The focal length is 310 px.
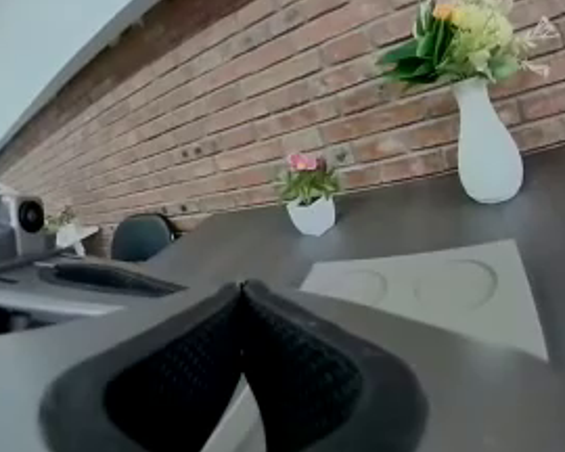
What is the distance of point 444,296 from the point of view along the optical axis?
0.301m

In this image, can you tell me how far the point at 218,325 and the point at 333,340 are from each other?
4.1 centimetres

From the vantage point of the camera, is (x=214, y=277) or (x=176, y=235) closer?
(x=214, y=277)

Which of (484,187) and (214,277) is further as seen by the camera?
(214,277)

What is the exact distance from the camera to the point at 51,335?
0.070 metres

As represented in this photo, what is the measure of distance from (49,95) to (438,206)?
1.493m

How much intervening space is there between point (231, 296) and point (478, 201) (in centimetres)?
52.2

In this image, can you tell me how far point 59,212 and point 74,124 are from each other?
2.347ft

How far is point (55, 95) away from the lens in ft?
3.873

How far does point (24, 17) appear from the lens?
87.0cm

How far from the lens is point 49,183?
1.594 m

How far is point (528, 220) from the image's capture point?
0.407 meters

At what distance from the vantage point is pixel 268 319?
0.343 feet

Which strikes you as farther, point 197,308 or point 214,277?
point 214,277

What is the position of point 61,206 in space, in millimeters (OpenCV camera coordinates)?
(-1278, -48, 1619)

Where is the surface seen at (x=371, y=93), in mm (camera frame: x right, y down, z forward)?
(201, -279, 639)

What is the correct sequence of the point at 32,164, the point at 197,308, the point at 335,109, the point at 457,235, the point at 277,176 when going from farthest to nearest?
the point at 32,164 > the point at 277,176 > the point at 335,109 > the point at 457,235 > the point at 197,308

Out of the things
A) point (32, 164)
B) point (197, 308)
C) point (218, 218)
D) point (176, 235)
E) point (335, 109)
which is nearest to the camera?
point (197, 308)

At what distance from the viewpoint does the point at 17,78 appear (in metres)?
1.068

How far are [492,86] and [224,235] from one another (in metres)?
0.693

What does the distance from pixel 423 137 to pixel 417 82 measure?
9.00 inches

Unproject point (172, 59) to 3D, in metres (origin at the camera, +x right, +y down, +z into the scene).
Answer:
(-0.330, -0.485, 0.813)

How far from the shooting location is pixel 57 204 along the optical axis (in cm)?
164.0
